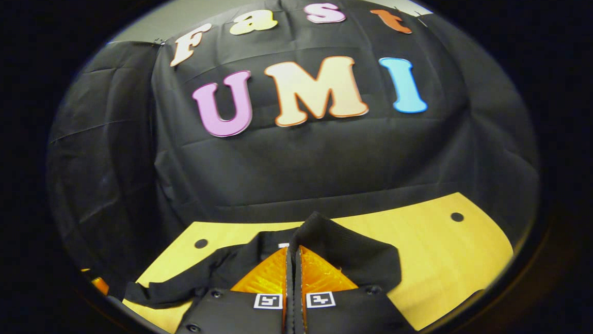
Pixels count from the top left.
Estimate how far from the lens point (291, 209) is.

28.7 in

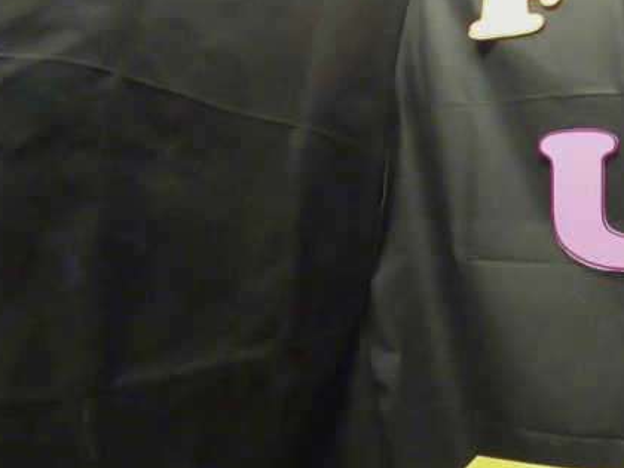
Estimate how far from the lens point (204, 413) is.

21.5 in

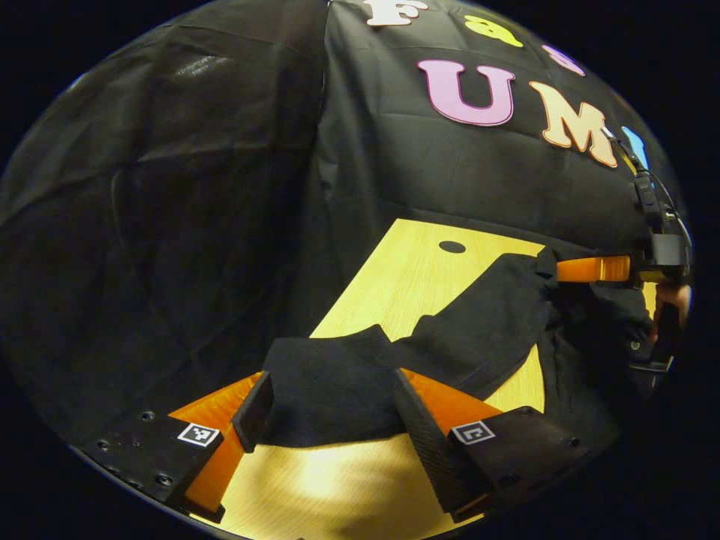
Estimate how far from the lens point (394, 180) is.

27.2 in

